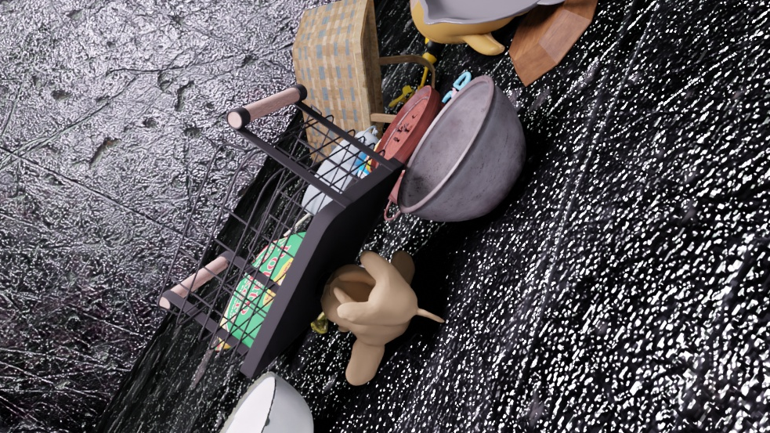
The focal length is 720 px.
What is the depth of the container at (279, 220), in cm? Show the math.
Opposite edges: (308, 90), (165, 310)
True size across the line of sight ≈ 25.3 cm
Size in the image = √((308 - 165)² + (310 - 90)²) = 262 px
Depth = focal length · true size / size in the image = 720 · 25.3 / 262 = 69.5 cm
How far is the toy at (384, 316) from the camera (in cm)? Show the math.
Opposite edges: (330, 277), (377, 370)
True size across the line of sight ≈ 9.3 cm
Size in the image = √((377 - 330)² + (370 - 277)²) = 104 px
Depth = focal length · true size / size in the image = 720 · 9.3 / 104 = 64.4 cm
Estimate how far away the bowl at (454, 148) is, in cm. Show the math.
Opposite edges: (491, 77), (400, 213)
True size across the line of sight ≈ 14.8 cm
Size in the image = √((491 - 400)² + (213 - 77)²) = 164 px
Depth = focal length · true size / size in the image = 720 · 14.8 / 164 = 65.0 cm
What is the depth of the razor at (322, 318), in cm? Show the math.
Opposite edges: (348, 264), (314, 332)
True size across the line of sight ≈ 9.2 cm
Size in the image = √((348 - 314)² + (332 - 264)²) = 76 px
Depth = focal length · true size / size in the image = 720 · 9.2 / 76 = 87.2 cm
